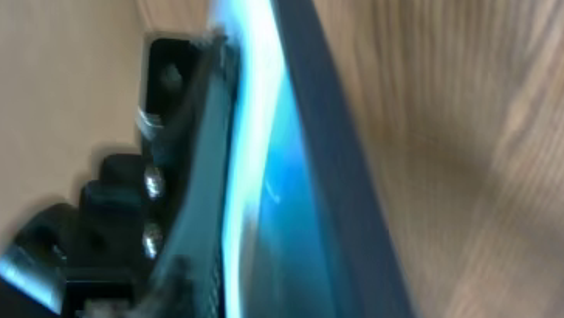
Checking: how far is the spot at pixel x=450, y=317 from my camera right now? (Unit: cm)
51.0 centimetres
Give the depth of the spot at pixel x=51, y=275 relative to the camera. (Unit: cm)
22.4 centimetres
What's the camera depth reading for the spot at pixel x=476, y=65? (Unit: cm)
32.6 centimetres
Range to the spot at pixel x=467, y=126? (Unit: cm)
36.0 centimetres
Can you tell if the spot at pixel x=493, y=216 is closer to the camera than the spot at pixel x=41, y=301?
no
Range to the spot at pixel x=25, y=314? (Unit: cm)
22.3 centimetres
